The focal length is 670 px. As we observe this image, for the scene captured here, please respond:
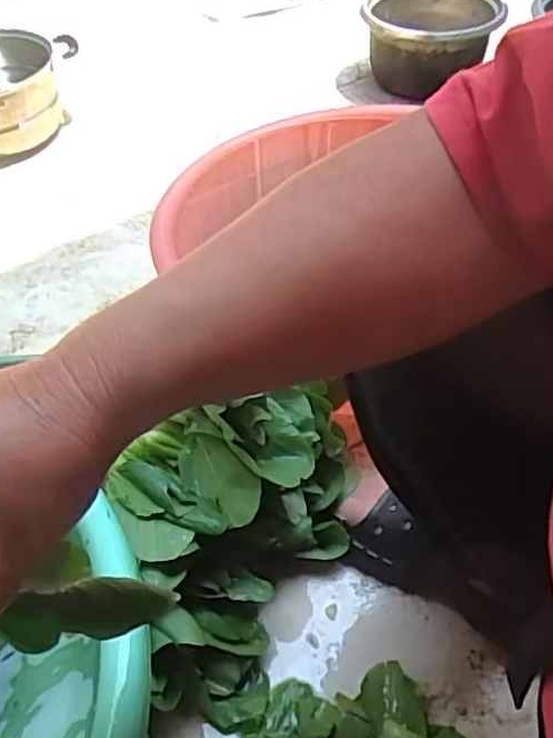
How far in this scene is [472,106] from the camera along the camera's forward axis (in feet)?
0.86

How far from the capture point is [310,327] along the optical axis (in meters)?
0.27

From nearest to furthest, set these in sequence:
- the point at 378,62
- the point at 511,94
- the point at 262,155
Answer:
the point at 511,94
the point at 262,155
the point at 378,62

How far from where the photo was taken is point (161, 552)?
1.854ft

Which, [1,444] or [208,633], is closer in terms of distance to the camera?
[1,444]

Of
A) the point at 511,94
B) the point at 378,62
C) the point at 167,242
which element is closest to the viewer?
the point at 511,94

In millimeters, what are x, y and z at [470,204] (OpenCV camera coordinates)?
(74, -63, 262)

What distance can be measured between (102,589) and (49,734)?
206mm

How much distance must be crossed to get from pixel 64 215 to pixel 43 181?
99 mm

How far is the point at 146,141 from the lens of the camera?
5.223 feet

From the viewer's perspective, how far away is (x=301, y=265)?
0.26m

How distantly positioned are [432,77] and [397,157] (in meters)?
1.21

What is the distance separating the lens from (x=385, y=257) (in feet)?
0.87

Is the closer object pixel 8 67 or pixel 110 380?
pixel 110 380

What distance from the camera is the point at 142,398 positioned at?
0.25 m

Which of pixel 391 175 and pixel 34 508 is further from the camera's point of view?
pixel 391 175

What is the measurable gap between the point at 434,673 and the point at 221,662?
0.20 m

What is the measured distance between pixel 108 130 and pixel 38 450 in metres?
1.36

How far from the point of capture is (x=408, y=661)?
640mm

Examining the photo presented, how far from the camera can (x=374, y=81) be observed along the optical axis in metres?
1.42

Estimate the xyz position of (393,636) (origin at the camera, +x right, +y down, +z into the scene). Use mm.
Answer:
(114, 262, 656)

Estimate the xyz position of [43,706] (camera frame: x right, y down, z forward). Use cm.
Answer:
(-16.7, 24.1, 46.3)

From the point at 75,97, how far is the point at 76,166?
0.514ft
